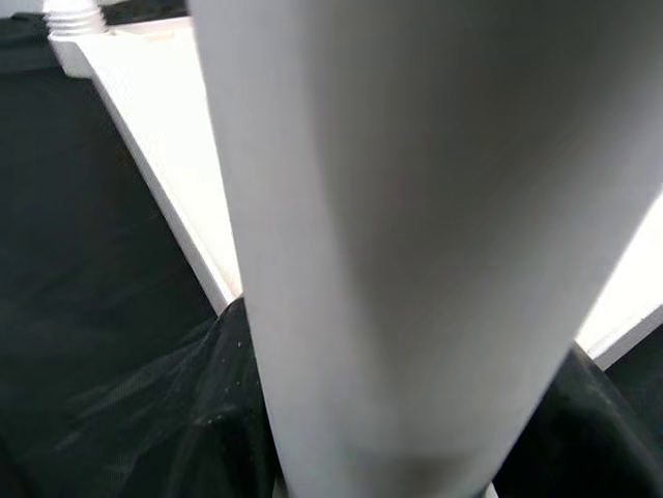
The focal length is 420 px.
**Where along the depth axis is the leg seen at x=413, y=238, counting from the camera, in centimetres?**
4.9cm.

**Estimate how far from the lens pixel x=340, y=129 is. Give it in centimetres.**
4.5cm.

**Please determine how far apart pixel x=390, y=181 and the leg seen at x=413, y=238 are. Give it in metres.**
0.007m.

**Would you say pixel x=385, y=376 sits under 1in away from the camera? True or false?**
False.

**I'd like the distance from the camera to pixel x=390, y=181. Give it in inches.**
1.8in.

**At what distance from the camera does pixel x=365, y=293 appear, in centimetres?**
5.4cm.

